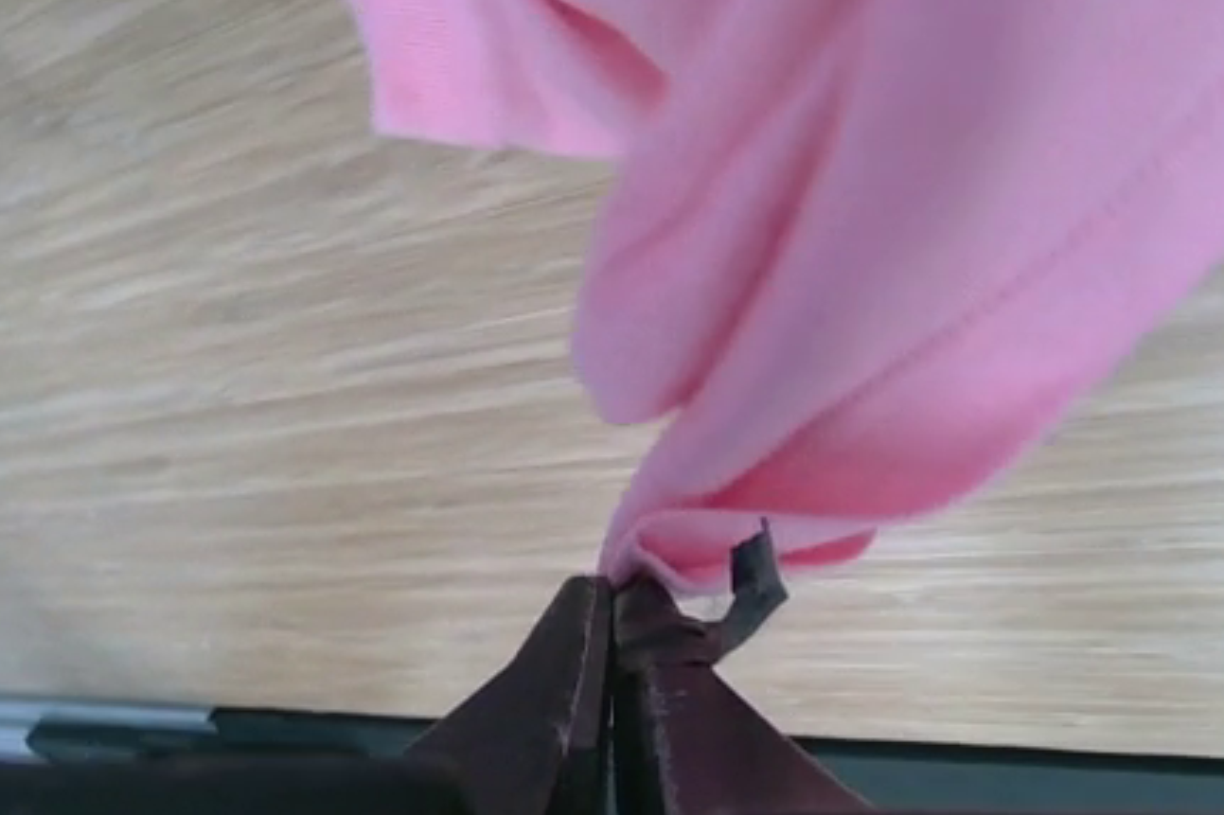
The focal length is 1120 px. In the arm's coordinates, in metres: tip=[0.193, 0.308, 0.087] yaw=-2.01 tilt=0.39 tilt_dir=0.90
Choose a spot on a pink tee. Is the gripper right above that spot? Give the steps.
Pink tee: at (949, 72)
Spot straight below the gripper: (666, 503)
Gap right in the image: about 0.024 m
Gap up in the image: about 0.053 m
Image right, in the arm's axes = (cos(yaw), sin(yaw)) = (cos(-2.01), sin(-2.01)) = (-0.425, -0.905)
Image up, in the arm's axes = (-sin(yaw), cos(yaw)) = (0.905, -0.425)
Move = gap right * image right + gap up * image up = 0.024 * (-0.425, -0.905) + 0.053 * (0.905, -0.425) = (0.038, -0.044) m
New position = tip + move = (0.193, 0.308) + (0.038, -0.044) = (0.231, 0.264) m
Length of the move = sqrt(0.038^2 + (-0.044)^2) = 0.058 m
Lined up (within 0.02 m)? 0.058 >= 0.02, so no
